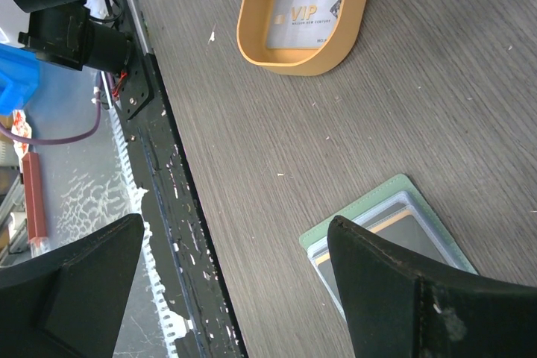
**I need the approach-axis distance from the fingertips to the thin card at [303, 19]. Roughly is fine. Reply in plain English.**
The gripper's remaining advance to be level with the thin card at [303, 19] is 0.22m.

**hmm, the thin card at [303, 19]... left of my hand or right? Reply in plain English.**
From the hand's current position, the thin card at [303, 19] is to the right.

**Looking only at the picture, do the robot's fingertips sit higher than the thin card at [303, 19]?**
No.

